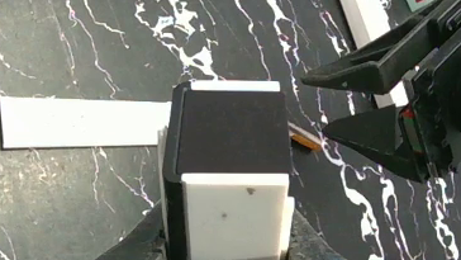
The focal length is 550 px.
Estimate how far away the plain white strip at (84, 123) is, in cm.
33.5
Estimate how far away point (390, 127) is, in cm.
38.3
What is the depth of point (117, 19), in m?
0.364
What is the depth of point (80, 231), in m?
0.313
